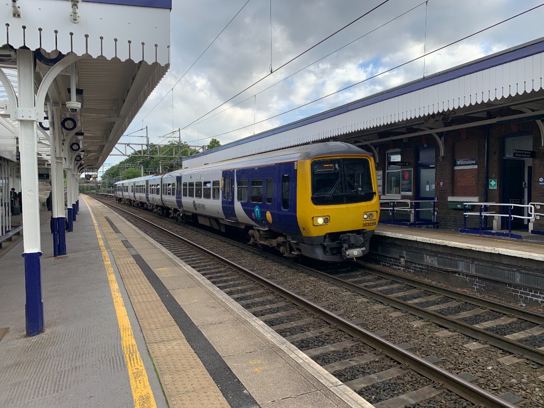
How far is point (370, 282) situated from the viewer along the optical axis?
305 inches

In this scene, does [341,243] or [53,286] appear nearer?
[53,286]

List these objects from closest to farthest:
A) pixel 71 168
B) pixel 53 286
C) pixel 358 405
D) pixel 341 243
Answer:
pixel 358 405
pixel 53 286
pixel 341 243
pixel 71 168

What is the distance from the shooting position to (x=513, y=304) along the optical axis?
633 centimetres

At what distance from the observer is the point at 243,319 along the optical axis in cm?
525

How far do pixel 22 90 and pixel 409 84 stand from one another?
843 centimetres

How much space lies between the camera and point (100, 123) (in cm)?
1368

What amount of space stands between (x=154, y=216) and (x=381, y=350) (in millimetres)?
22896

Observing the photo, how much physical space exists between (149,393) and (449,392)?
282 cm

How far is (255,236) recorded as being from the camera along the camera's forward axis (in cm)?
1091

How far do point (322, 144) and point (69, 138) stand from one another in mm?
8700

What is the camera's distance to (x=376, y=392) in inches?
146

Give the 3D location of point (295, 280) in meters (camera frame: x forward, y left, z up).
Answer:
(7.93, -0.50, -1.61)

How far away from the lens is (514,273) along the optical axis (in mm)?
6445

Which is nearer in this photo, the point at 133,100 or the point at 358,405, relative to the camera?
the point at 358,405

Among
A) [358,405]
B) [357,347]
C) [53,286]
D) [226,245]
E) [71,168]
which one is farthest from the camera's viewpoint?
[71,168]

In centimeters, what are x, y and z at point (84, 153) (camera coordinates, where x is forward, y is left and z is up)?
(2339, 1160, 311)

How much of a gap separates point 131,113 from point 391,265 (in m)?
8.04

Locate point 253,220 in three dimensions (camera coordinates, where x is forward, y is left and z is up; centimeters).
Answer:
(1039, 51, -45)

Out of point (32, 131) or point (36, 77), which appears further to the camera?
point (36, 77)

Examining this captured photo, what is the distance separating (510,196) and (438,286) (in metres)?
5.30

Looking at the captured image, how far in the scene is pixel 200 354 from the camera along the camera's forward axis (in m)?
4.20

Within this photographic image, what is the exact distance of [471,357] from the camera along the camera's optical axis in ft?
14.4
